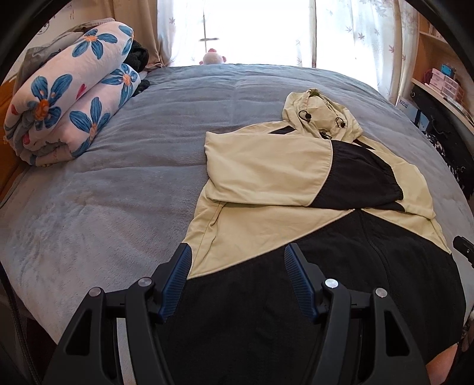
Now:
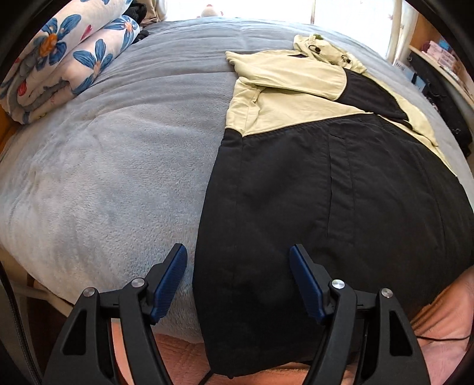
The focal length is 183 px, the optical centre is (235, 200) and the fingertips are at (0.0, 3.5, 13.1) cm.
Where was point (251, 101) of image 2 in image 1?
[209, 224]
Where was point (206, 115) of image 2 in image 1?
[165, 241]
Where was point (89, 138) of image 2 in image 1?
[79, 236]
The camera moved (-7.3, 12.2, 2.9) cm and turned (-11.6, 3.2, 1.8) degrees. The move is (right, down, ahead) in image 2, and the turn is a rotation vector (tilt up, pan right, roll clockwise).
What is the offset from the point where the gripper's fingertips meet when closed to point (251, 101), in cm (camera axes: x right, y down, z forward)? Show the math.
In image 1: (209, 224)
Lens distortion: too large to triangulate
Depth by eye: about 22.2 cm
Right of the camera: about 2.2 cm
Down from the camera: about -13.6 cm
Offset = (right, down, depth) - fingertips = (2.2, -13.6, 22.2) - (0.0, 3.5, 13.1) = (2.2, -17.1, 9.1) cm
Between the fingers? no
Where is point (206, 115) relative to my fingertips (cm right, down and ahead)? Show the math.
In image 1: (165, 241)
Lens distortion: too large to triangulate
Depth by eye: about 21.3 cm
Right of the camera: about -3.8 cm
Down from the camera: about -10.9 cm
Offset = (right, down, depth) - fingertips = (-3.8, -10.9, 21.3) - (0.0, 3.5, 13.1) = (-3.8, -14.4, 8.2) cm
Between the fingers? no
